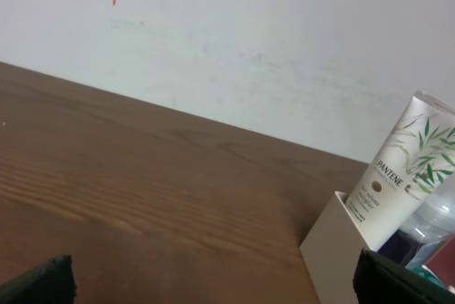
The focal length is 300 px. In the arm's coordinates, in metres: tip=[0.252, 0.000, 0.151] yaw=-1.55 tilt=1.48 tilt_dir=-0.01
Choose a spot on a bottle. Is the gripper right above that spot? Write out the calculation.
Bottle: pixel (430, 225)
Spot straight below the gripper: below the image
Gap right in the image ≈ 0.238 m
Gap up in the image ≈ 0.144 m
Image right, in the arm's axes = (cos(yaw), sin(yaw)) = (cos(-1.55), sin(-1.55)) = (0.021, -1.000)
Image up, in the arm's axes = (-sin(yaw), cos(yaw)) = (1.000, 0.021)
Move = gap right × image right + gap up × image up = 0.238 × (0.021, -1.000) + 0.144 × (1.000, 0.021) = (0.149, -0.235) m
Target = tip + move = (0.252, 0.000) + (0.149, -0.235) = (0.401, -0.235) m
Distance to move = √(0.149² + (-0.235)²) = 0.278 m
Lined up (within 0.02 m)? 0.278 ≥ 0.02, so no
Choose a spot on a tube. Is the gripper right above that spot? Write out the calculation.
Tube: pixel (435, 139)
Spot straight below the gripper: below the image
Gap right in the image ≈ 0.180 m
Gap up in the image ≈ 0.145 m
Image right, in the arm's axes = (cos(yaw), sin(yaw)) = (cos(-1.55), sin(-1.55)) = (0.021, -1.000)
Image up, in the arm's axes = (-sin(yaw), cos(yaw)) = (1.000, 0.021)
Move = gap right × image right + gap up × image up = 0.180 × (0.021, -1.000) + 0.145 × (1.000, 0.021) = (0.149, -0.177) m
Target = tip + move = (0.252, 0.000) + (0.149, -0.177) = (0.401, -0.177) m
Distance to move = √(0.149² + (-0.177)²) = 0.231 m
Lined up (within 0.02 m)? 0.231 ≥ 0.02, so no
